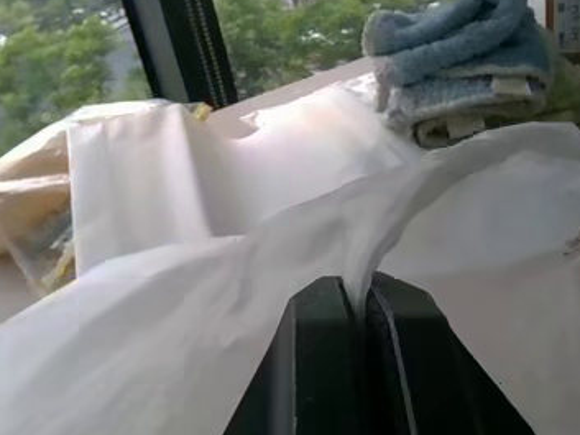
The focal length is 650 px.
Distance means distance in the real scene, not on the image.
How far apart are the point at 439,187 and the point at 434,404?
4.8 cm

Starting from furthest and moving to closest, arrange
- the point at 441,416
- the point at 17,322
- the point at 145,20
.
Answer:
the point at 145,20
the point at 17,322
the point at 441,416

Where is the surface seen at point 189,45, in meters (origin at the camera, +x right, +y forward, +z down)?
(-0.117, 0.792, -0.206)

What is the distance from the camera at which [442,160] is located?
0.108m

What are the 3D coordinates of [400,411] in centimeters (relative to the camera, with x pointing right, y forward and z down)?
(1.1, 6.6, 2.0)

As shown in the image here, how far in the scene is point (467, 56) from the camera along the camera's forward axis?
42.7cm

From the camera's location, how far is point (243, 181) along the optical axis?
45.5 centimetres

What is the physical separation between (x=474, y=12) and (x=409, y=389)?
40.5 centimetres

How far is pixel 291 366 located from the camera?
7.0 centimetres

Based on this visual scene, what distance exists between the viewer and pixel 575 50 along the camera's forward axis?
0.499m

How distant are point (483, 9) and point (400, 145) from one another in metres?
0.105

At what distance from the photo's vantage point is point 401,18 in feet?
1.476

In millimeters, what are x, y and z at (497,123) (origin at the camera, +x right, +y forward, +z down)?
(140, 442, -63)

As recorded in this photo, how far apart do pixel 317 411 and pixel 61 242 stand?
384 mm

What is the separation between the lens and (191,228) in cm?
36.7

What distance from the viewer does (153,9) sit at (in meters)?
0.803

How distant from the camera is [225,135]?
0.525m

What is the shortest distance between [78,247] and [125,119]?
0.415 ft

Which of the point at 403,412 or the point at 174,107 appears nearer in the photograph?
the point at 403,412

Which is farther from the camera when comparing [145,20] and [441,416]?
[145,20]

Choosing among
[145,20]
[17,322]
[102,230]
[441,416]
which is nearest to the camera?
[441,416]

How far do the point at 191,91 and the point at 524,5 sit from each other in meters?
0.472

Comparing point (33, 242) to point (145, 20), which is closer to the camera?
point (33, 242)
